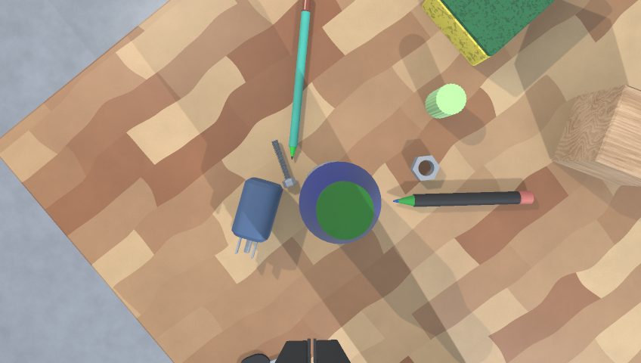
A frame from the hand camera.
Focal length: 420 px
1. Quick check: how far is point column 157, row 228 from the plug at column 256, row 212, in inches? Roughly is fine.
4
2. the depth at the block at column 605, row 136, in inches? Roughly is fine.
12
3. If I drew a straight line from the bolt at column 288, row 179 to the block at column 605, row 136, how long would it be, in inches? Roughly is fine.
9
